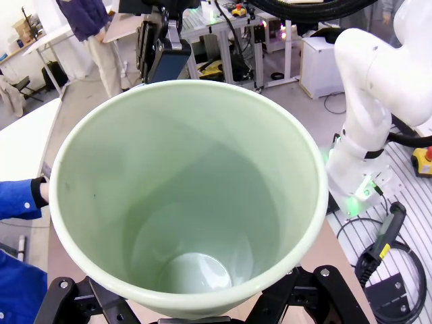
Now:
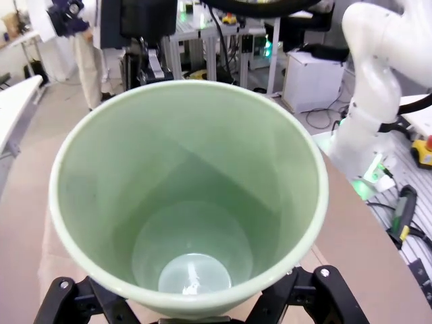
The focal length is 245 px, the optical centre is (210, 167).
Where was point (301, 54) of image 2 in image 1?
[315, 39]
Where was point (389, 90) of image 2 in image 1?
[376, 122]
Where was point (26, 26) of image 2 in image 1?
[38, 30]
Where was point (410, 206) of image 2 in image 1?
[395, 223]
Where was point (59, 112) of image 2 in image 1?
[82, 111]
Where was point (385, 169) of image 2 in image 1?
[376, 187]
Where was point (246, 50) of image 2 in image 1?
[259, 40]
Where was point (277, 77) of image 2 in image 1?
[294, 60]
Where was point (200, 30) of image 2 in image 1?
[210, 26]
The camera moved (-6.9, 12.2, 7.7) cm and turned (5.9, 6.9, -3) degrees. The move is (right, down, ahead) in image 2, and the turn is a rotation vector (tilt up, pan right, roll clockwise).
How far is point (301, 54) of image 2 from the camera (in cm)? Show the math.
In image 1: (315, 39)
Lens distortion: too large to triangulate
Estimated depth ≈ 176.9 cm
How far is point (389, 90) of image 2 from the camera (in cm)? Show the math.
In image 1: (376, 122)
Lens distortion: too large to triangulate
Estimated depth ≈ 37.2 cm
